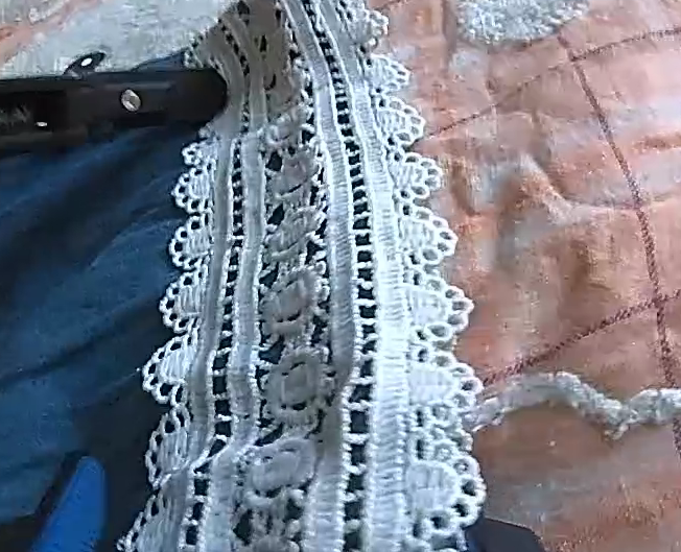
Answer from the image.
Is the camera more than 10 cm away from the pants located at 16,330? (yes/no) Yes.
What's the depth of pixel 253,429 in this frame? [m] 0.115 m.
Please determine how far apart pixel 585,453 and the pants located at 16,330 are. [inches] 6.0 in.
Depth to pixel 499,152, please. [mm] 152 mm.
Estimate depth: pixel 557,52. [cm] 16.7 cm.
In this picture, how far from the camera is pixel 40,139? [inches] 5.6 in.
